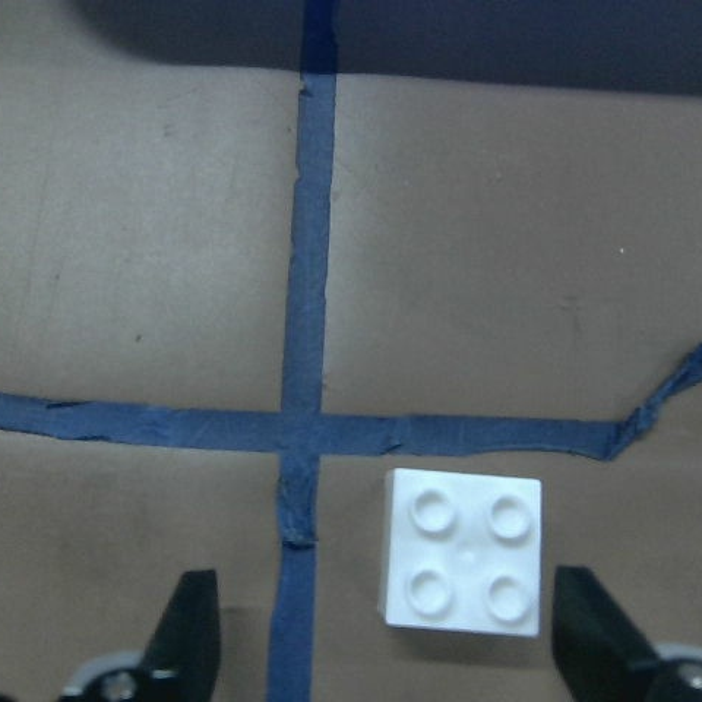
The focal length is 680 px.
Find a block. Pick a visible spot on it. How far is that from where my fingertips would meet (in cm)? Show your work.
Where the fingertips would meet: at (385, 600), depth ≈ 16.0 cm
Block: at (462, 541), depth ≈ 14.4 cm
Ahead = object depth - fingertip depth = 14.4 - 16.0 = -1.6 cm
Right of the fingertips ≈ 1.6 cm
Down from the fingertips ≈ -1.8 cm
Straight-line distance = √(ahead² + right² + down²) = √((-1.6)² + 1.6² + (-1.8)²) = 2.9 cm
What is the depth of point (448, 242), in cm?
18.1
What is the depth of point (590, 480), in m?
0.167
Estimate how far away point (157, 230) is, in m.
0.182
